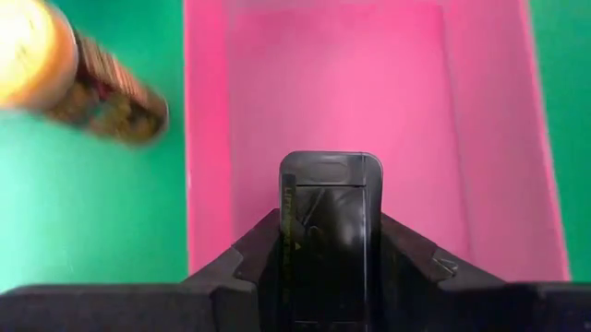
Pixel [149, 252] and the small black square metal tin seen at [330, 199]: which is further from the camera? Pixel [149, 252] is farther.
Depth reading at pixel [169, 108]? No need to be exact. It's 226 mm away.
From this vantage point, how far off is pixel [280, 112]? No need to be exact. About 222 mm from the camera.
What's the range from the camera to pixel [403, 129]? No need to be exact. Maybe 221 mm.
Which has the larger distance to the camera, pixel [53, 34] or pixel [396, 111]? Pixel [396, 111], by depth.
Guess how far pixel [547, 79] is from the lens. No need to be exact. Approximately 227 mm.
How far apart, point to point, are pixel [547, 79] and the small black square metal tin seen at [330, 199]? No need to be exact. It comes to 240 mm.
How far is pixel [169, 108] away from pixel [149, 252]? No need to be exact. Looks like 107 mm.
